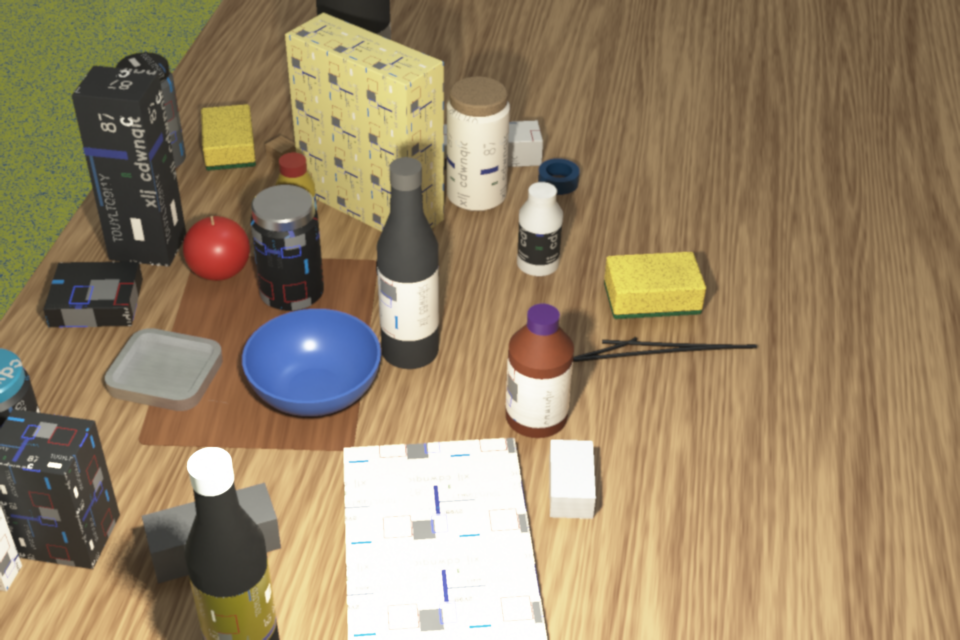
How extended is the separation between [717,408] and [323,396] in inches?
15.49

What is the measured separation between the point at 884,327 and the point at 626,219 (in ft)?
1.05

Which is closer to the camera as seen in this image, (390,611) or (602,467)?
(390,611)

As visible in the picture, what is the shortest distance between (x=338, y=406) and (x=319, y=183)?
37.7 cm

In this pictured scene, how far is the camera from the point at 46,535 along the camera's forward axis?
3.534ft

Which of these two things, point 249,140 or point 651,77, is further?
point 651,77

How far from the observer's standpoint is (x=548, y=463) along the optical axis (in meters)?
1.20

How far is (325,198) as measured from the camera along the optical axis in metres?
1.50

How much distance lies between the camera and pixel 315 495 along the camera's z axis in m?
1.17

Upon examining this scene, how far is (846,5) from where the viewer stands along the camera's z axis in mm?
1900

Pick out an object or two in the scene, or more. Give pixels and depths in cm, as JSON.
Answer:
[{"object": "bottle", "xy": [539, 375], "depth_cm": 117.0}]

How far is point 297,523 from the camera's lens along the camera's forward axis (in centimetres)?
114.2

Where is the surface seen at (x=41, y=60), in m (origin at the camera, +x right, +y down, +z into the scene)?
(-1.043, -0.617, 3.000)

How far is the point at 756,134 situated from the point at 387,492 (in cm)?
76.9

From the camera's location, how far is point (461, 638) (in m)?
1.03

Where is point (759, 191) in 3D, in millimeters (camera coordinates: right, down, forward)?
(341, -157, 1539)

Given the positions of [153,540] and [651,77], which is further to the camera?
[651,77]

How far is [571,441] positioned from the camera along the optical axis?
1.19 meters
